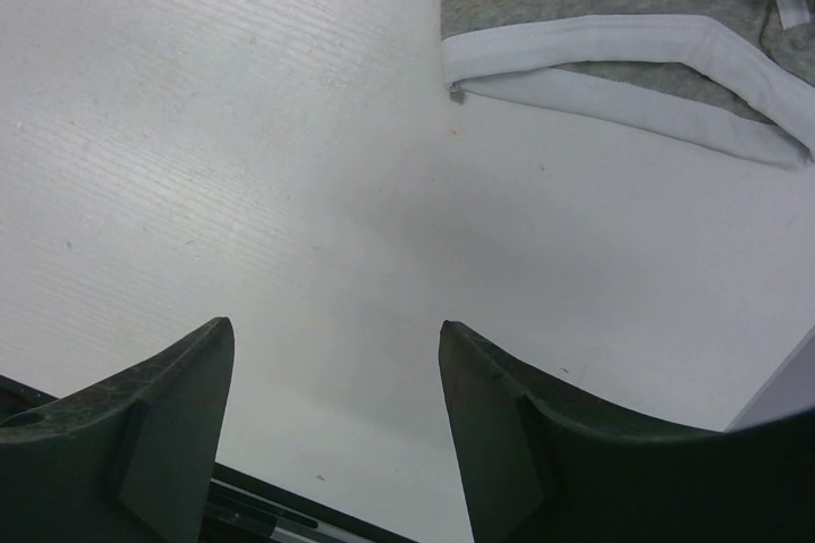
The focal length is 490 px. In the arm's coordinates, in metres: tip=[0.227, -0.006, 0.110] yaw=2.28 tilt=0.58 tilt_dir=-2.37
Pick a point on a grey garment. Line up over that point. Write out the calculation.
Grey garment: pixel (797, 45)
Where the gripper would land: (345, 246)
Gap right in the image ≈ 0.191 m
Gap up in the image ≈ 0.093 m
Image right, in the arm's axes = (cos(yaw), sin(yaw)) = (cos(2.28), sin(2.28)) = (-0.651, 0.759)
Image up, in the arm's axes = (-sin(yaw), cos(yaw)) = (-0.759, -0.651)
Move = gap right * image right + gap up * image up = 0.191 * (-0.651, 0.759) + 0.093 * (-0.759, -0.651) = (-0.195, 0.084) m
New position = tip + move = (0.227, -0.006) + (-0.195, 0.084) = (0.032, 0.078) m
Length of the move = sqrt((-0.195)^2 + 0.084^2) = 0.212 m
Lined up before the move (within 0.02 m)? 0.212 >= 0.02, so no
